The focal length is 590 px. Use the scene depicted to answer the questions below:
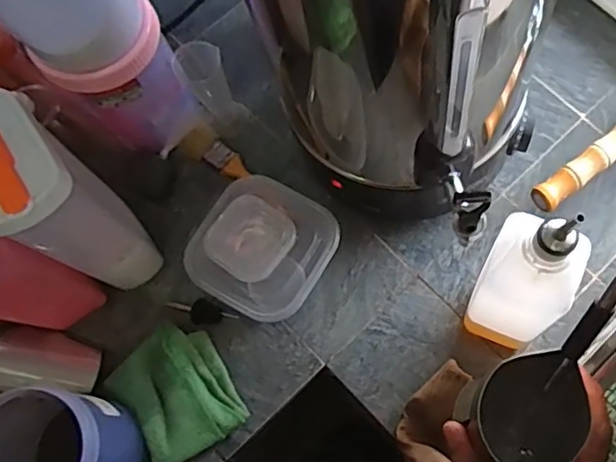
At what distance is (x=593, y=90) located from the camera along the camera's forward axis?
71.5cm

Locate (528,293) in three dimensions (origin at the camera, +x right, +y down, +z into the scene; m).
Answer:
(0.175, 0.049, 0.441)

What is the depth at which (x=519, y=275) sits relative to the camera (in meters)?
0.438

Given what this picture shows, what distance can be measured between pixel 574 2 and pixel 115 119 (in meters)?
0.595

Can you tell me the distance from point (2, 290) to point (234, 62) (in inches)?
16.63

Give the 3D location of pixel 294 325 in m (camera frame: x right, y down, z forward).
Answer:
(-0.013, 0.111, 0.686)

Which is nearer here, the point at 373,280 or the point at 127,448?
the point at 127,448

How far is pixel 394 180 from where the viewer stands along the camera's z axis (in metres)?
0.659

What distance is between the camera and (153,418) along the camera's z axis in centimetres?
64.1

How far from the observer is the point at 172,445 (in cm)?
63.1

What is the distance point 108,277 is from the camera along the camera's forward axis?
67.2 centimetres

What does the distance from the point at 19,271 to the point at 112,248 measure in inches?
3.81

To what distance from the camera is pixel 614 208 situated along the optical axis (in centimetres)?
66.3

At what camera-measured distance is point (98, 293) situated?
2.304 feet

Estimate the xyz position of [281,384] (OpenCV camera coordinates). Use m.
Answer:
(-0.028, 0.175, 0.667)

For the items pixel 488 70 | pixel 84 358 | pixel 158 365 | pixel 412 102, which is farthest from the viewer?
pixel 84 358

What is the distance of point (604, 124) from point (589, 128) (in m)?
0.020

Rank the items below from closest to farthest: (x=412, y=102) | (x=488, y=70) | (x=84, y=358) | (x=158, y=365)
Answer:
(x=488, y=70) → (x=412, y=102) → (x=158, y=365) → (x=84, y=358)

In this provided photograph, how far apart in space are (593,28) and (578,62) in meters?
0.053

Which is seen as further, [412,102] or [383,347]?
[383,347]

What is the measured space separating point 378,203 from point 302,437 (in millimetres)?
928

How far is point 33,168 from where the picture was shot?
0.524 meters

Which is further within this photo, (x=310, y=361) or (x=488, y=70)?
(x=310, y=361)
